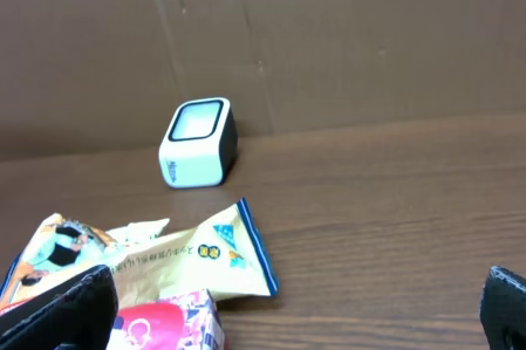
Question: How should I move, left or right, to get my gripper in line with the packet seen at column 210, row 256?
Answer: left

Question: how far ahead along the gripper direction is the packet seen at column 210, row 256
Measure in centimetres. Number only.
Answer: 17.4

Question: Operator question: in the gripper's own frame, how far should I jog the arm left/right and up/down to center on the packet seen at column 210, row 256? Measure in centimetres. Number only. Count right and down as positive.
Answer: [-7.2, 13.9]

